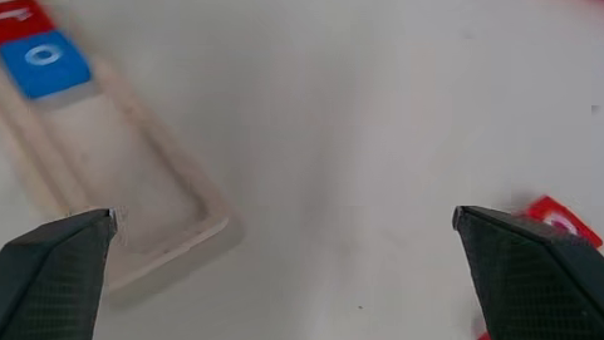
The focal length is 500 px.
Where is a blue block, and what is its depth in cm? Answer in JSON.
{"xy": [45, 65], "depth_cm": 24.2}
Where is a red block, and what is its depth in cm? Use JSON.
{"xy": [16, 19], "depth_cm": 26.1}
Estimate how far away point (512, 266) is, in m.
0.081
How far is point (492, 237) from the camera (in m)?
0.089
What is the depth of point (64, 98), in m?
0.238
